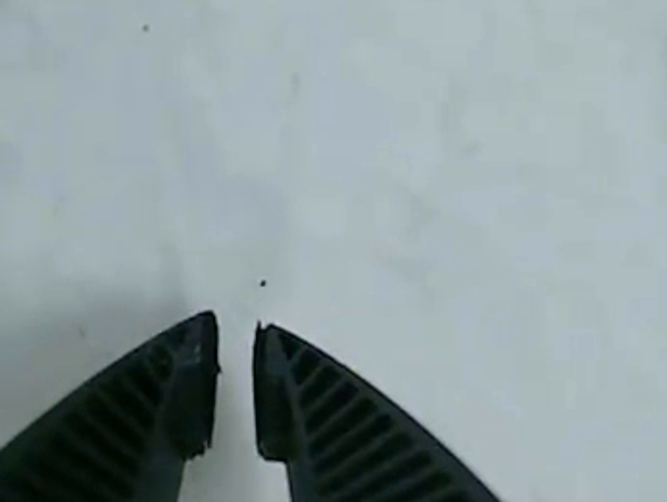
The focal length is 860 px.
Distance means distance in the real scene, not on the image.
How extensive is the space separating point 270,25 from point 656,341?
0.110 metres

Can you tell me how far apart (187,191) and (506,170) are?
0.071m

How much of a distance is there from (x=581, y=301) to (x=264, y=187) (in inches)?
2.92

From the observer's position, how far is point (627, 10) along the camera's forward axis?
20.9 cm

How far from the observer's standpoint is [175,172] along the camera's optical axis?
17.8 centimetres

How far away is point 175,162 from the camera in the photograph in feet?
0.586

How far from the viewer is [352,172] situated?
18.7cm

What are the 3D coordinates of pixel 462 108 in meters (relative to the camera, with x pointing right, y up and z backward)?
(0.029, 0.032, -0.195)

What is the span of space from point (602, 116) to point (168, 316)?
0.109 meters

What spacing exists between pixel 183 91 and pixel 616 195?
0.099 metres

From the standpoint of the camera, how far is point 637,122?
0.204m

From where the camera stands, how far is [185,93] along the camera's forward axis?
18.1 cm

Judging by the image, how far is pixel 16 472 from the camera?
99 millimetres

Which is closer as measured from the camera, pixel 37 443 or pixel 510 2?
pixel 37 443

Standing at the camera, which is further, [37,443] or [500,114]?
[500,114]

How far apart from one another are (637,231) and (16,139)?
13.6cm

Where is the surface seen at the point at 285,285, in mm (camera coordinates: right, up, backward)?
(-10, -7, -179)

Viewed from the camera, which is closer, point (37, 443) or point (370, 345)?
point (37, 443)

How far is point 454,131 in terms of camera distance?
194 millimetres

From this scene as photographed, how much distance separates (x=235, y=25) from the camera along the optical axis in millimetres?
187

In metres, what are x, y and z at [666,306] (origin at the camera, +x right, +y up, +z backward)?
(0.074, -0.012, -0.197)
